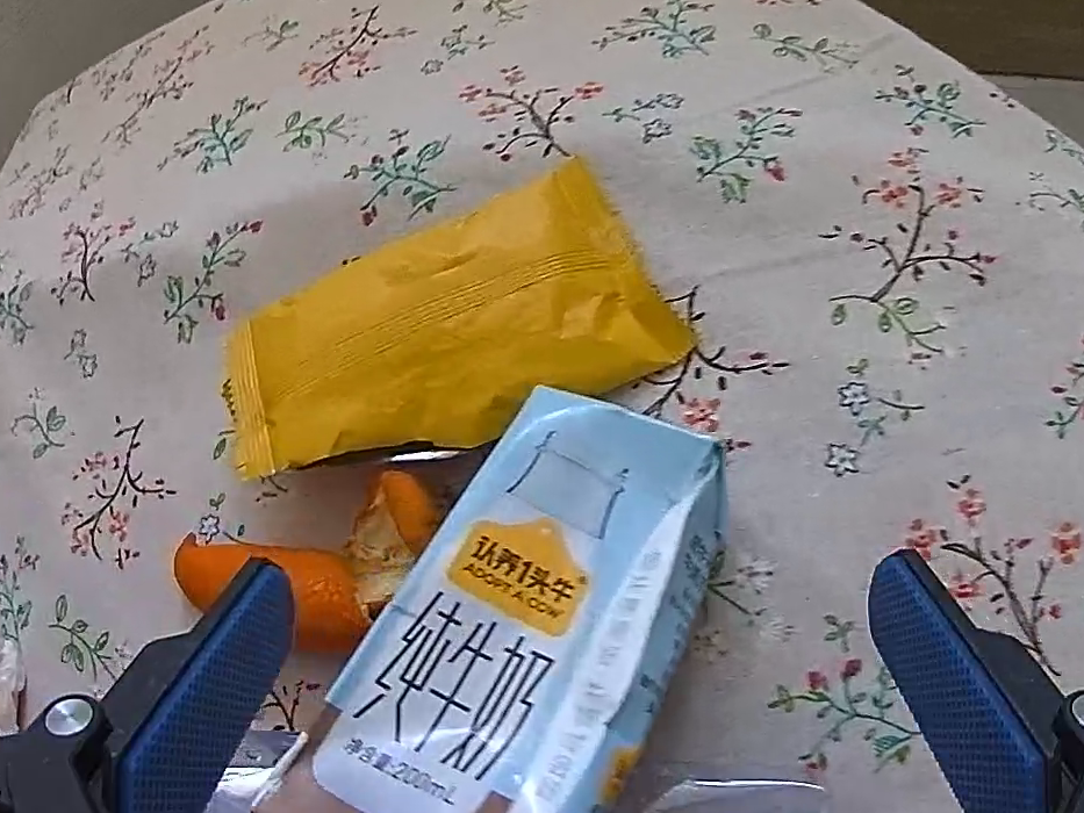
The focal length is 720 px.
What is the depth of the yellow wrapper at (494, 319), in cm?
21.0
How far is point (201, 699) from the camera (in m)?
0.074
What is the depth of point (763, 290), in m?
0.208
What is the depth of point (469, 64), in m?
0.270
